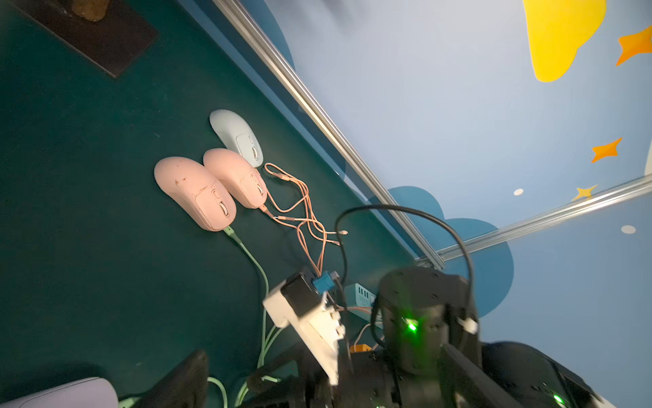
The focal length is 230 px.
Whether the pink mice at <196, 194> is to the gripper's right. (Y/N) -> N
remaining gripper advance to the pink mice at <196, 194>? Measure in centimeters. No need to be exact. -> Something like 20 centimeters.
